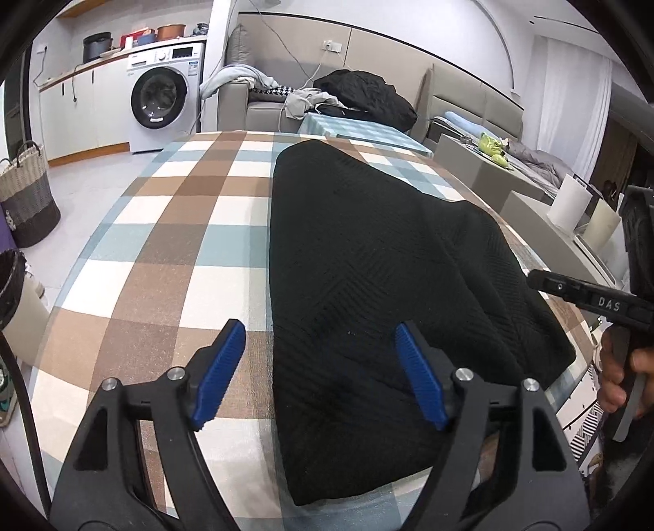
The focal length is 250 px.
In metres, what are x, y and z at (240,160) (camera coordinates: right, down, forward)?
(-0.148, -0.174, 0.426)

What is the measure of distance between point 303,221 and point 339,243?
0.046 metres

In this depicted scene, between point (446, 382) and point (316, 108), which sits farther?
point (316, 108)

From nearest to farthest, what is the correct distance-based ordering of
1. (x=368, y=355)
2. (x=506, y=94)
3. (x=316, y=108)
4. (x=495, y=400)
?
(x=495, y=400) → (x=368, y=355) → (x=316, y=108) → (x=506, y=94)

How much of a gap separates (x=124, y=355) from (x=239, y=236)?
0.560 ft

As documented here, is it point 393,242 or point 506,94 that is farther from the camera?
point 506,94

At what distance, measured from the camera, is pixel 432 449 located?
109 millimetres

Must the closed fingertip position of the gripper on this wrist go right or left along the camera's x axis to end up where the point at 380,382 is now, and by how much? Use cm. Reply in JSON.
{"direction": "right", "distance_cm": 4.0}

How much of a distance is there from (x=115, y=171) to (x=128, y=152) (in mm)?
453

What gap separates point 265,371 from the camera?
0.521 ft

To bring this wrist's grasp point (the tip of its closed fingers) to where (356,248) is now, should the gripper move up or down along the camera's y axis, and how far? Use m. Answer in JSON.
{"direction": "up", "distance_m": 0.041}

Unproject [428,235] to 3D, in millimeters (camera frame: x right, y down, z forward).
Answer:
(115, -21, 250)

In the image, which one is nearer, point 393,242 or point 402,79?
point 393,242

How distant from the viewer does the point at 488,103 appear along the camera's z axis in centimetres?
264.7

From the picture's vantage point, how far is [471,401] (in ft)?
0.191

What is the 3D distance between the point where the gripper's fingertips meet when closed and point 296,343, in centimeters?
4.1

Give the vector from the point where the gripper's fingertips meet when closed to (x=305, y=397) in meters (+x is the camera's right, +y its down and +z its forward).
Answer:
(-0.009, 0.050, 0.002)

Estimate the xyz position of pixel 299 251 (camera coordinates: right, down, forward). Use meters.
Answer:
(-0.019, -0.003, 0.225)

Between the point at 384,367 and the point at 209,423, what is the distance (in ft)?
0.403

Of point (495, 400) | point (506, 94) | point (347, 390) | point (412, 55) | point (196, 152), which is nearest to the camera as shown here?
point (495, 400)

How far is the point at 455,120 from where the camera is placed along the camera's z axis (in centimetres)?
241.9

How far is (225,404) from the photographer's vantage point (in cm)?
13.4

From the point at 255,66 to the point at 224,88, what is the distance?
0.818 m

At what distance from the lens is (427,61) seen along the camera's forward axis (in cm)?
224.1

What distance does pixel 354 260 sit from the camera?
0.229 m

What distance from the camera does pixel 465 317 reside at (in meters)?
0.190

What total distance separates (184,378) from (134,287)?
6.71 inches
